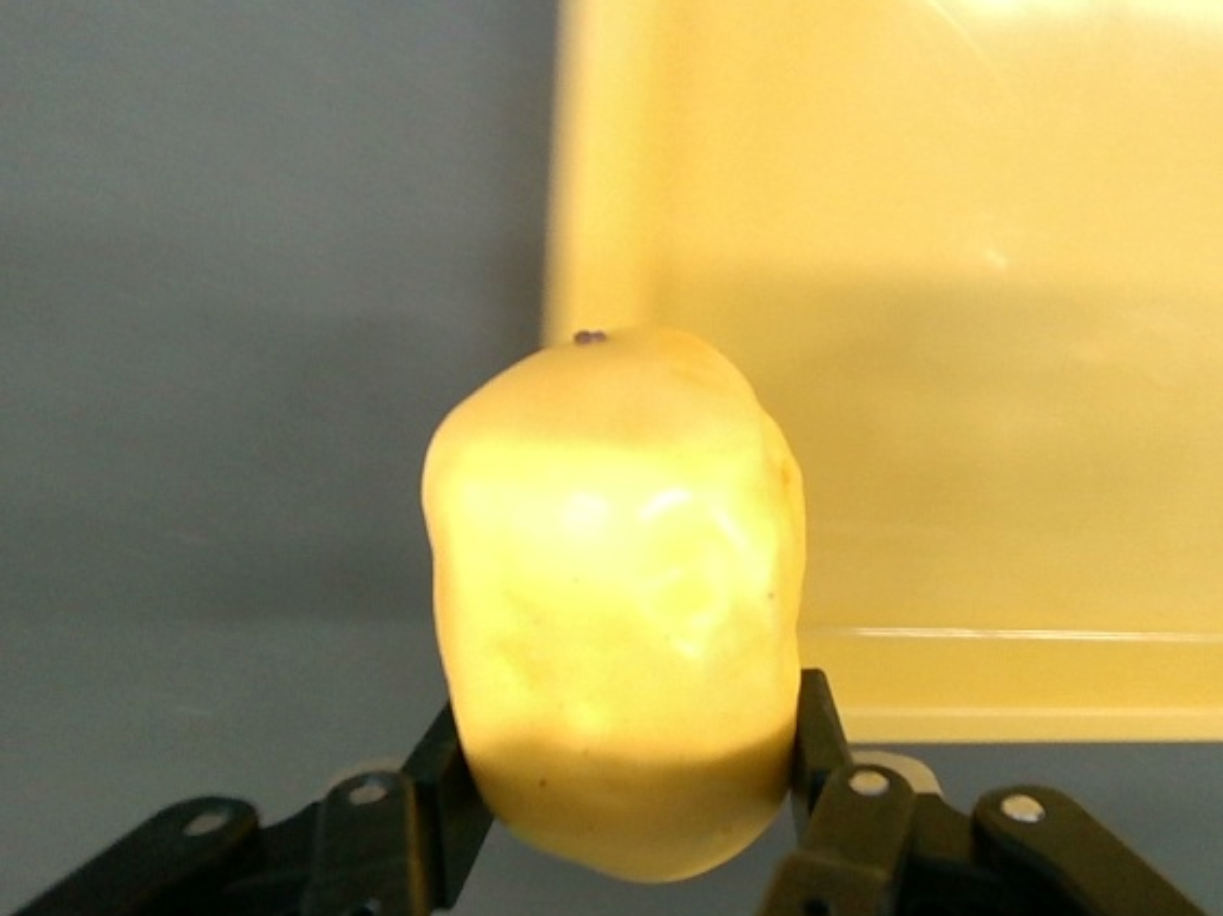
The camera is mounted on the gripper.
### What is the length of the potato @ (x=617, y=596) at its widest or tallest, whichever is longer?
Judging from the image, the potato @ (x=617, y=596) is about 0.088 meters long.

### To pick up the potato @ (x=617, y=596), how wide is it across?
The width of the potato @ (x=617, y=596) is 0.057 meters.

### Tell me how far into the scene the potato @ (x=617, y=596) sits, measured from the camera.
From the viewpoint of this photo, the potato @ (x=617, y=596) is 0.115 meters away.

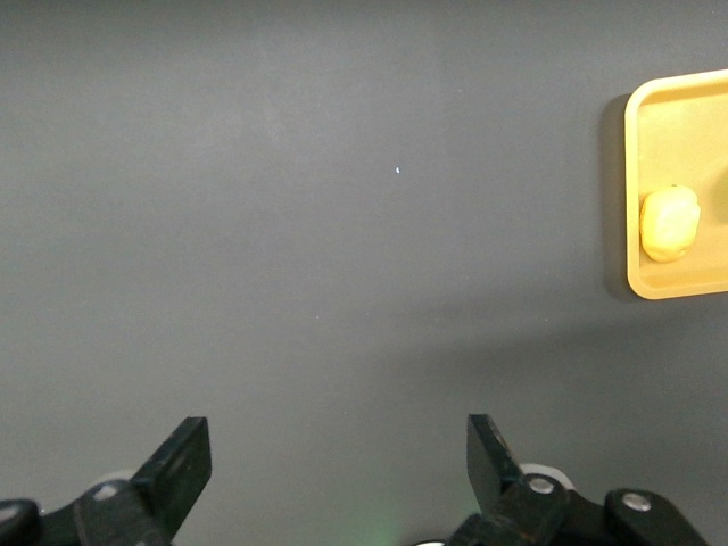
### Tell me how far into the scene the potato @ (x=669, y=224) sits, measured from the camera.
From the viewpoint of this photo, the potato @ (x=669, y=224) is 0.516 meters away.

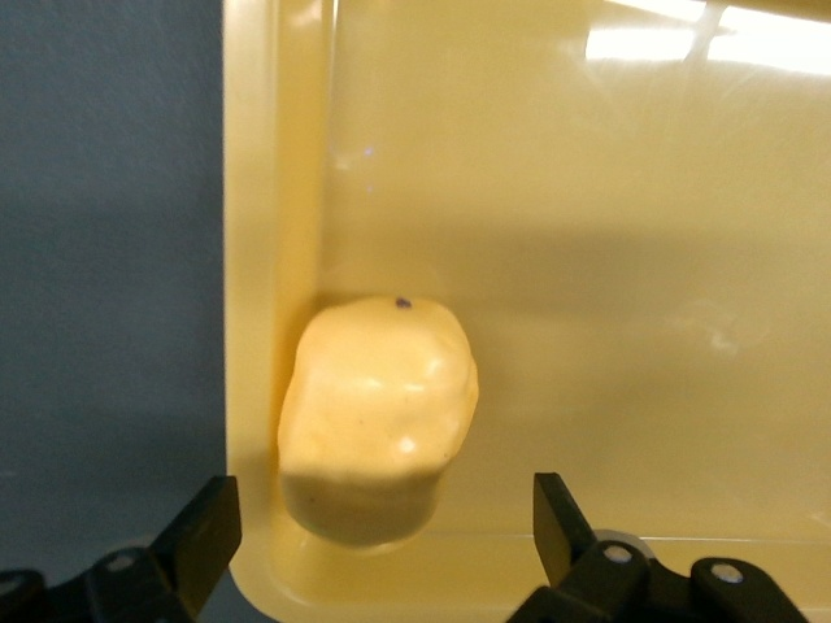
### Tell me how far into the scene the potato @ (x=377, y=422) sits, measured from the camera.
From the viewpoint of this photo, the potato @ (x=377, y=422) is 0.140 meters away.

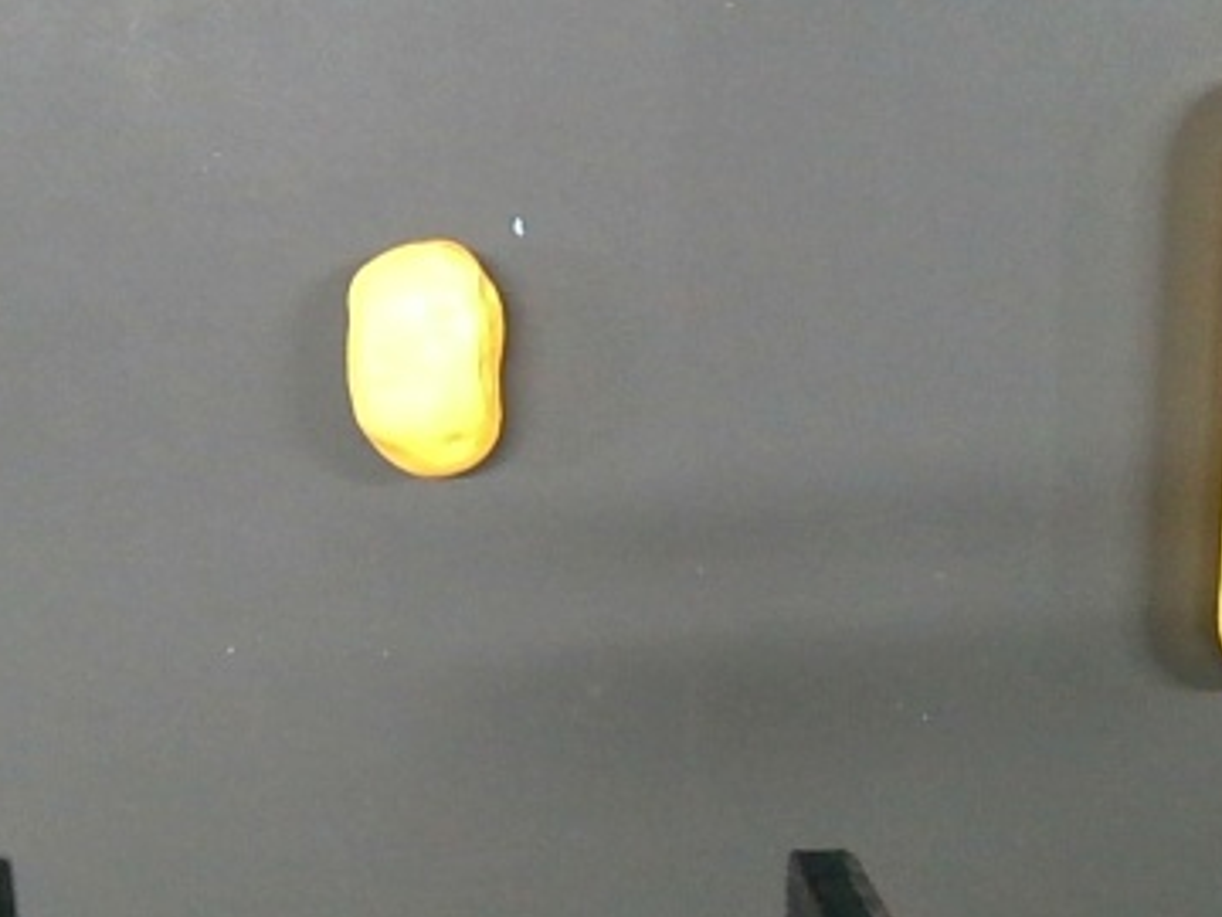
### Tell me how far into the scene the potato @ (x=429, y=358) sits, measured from the camera.
From the viewpoint of this photo, the potato @ (x=429, y=358) is 0.500 meters away.

